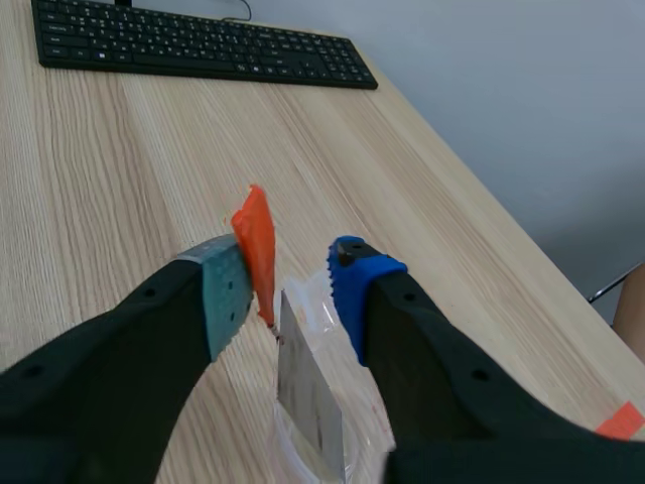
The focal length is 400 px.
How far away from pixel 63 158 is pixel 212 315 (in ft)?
0.97

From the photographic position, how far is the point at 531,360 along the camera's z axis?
0.35 m

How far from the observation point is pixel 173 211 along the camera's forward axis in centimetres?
32.3

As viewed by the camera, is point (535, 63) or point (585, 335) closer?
point (585, 335)

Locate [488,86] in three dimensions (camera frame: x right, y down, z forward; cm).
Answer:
(27.0, -26.0, 66.3)

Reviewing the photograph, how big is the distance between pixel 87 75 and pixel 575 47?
665mm

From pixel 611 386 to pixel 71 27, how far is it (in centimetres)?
64.3

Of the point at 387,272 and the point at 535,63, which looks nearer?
the point at 387,272

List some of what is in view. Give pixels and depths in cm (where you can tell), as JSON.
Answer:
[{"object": "black keyboard", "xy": [202, 45], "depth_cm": 46.9}, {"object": "clear container", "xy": [292, 449]}, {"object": "light wooden table", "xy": [121, 171], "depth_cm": 33.1}, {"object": "thin flat grey metal strip", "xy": [307, 393]}]

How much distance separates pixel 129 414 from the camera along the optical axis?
7.3cm

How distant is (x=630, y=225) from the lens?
76.7 cm

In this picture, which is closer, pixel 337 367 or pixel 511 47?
pixel 337 367

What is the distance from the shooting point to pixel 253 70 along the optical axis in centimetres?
48.0

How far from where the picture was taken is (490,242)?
44.4 centimetres

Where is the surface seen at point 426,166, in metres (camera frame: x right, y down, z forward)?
(0.124, -0.092, 0.498)

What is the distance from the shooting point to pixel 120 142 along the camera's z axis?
0.35 metres

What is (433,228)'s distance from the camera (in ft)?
1.40

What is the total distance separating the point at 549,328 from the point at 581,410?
7.9cm
